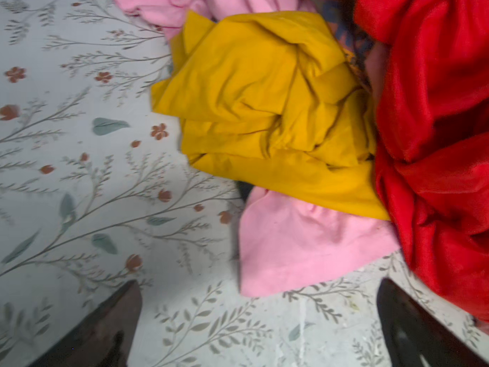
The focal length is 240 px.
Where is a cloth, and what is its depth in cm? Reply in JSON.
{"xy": [304, 243], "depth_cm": 20.6}
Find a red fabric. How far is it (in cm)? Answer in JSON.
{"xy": [488, 113], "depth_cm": 15.4}
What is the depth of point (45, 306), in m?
0.165
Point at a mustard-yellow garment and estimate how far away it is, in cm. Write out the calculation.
Location: (263, 94)
Edges: (260, 186), (310, 13)
Apparent size = sqrt((310 - 260)^2 + (186 - 13)^2) = 180 px
Physical size ≈ 15.2 cm
Distance = focal length * physical size / apparent size = 240 * 15.2 / 180 = 20.3 cm
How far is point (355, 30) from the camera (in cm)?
20.7
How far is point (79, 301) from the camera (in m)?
0.170
